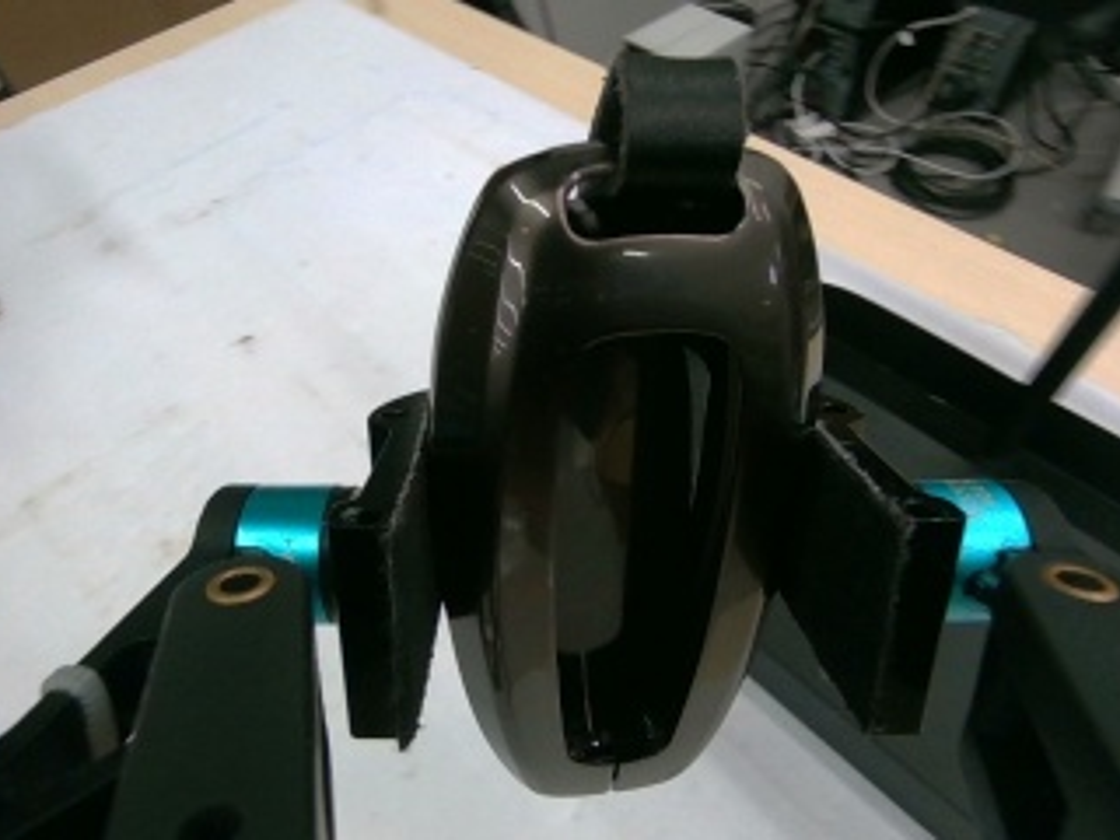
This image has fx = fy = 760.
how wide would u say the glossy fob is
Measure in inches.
Probably around 1.6 inches.
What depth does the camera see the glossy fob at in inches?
Roughly 3.1 inches.
